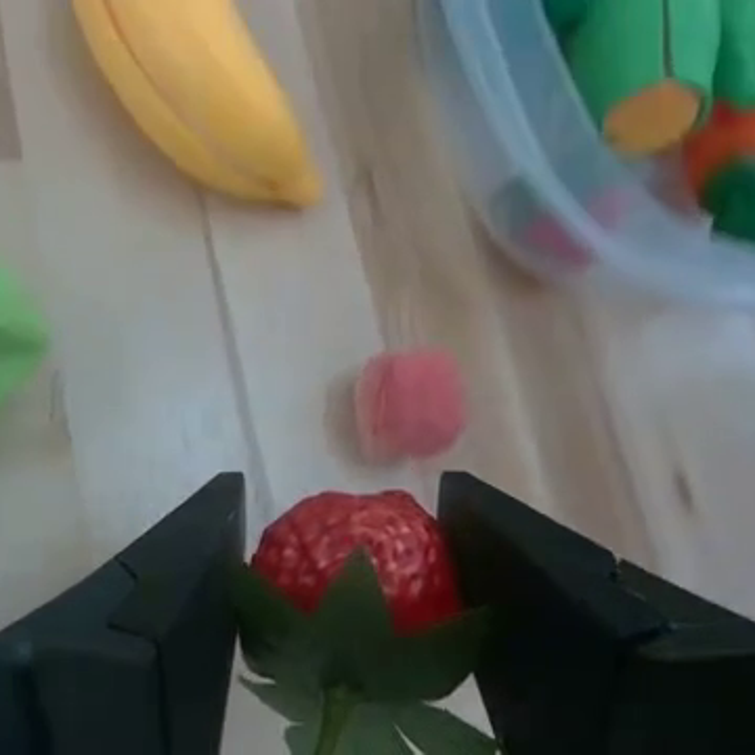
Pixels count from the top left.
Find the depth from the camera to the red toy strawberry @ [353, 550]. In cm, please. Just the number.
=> 8.6
